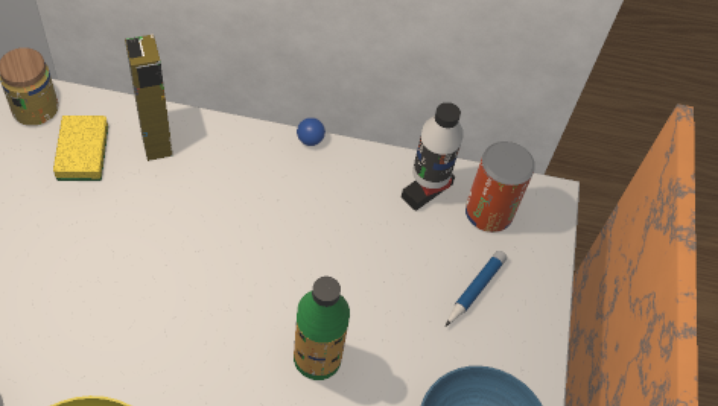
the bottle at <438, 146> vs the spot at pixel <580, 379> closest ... the bottle at <438, 146>
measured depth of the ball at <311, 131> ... 1.3 metres
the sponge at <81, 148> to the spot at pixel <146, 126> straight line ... 0.1 metres
